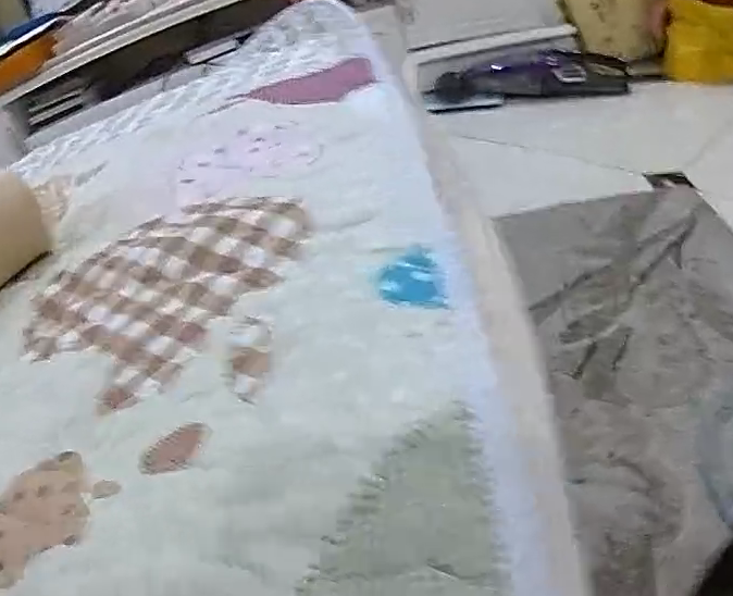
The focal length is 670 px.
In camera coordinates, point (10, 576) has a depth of 0.16 m.
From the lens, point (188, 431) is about 0.19 m away.
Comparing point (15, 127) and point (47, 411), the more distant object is point (15, 127).
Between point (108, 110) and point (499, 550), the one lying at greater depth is point (108, 110).
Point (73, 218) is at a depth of 0.37 m.
